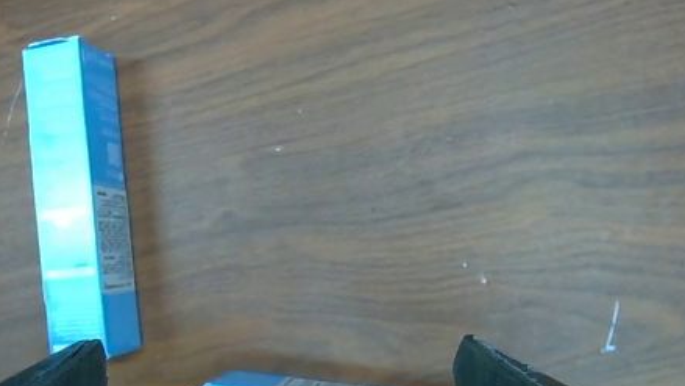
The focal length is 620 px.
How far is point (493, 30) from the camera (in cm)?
28.5
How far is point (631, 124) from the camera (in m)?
0.273
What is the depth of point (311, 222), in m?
0.312
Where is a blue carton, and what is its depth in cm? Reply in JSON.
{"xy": [72, 94], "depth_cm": 29.9}
